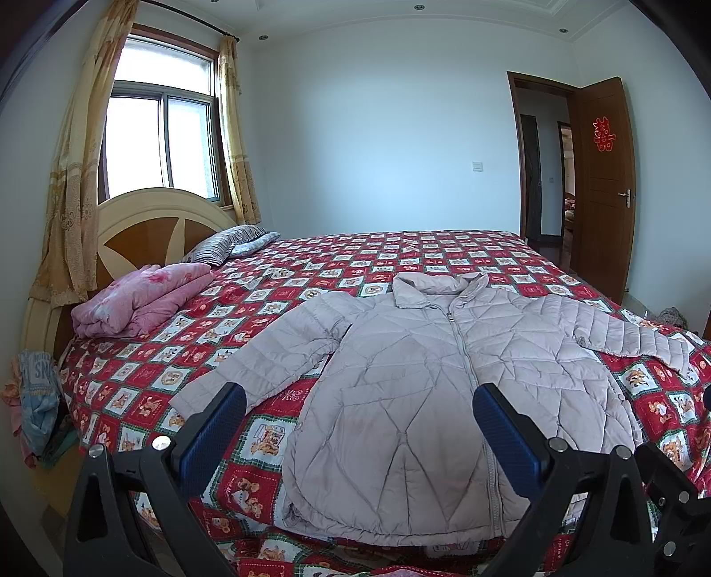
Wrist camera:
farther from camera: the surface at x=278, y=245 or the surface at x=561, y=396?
the surface at x=278, y=245
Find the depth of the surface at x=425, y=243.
about 1.33 metres
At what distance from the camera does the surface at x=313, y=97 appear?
about 2.03 metres
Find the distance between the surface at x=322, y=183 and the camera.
about 2.40 metres
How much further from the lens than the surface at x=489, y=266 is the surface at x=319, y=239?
about 0.76 metres
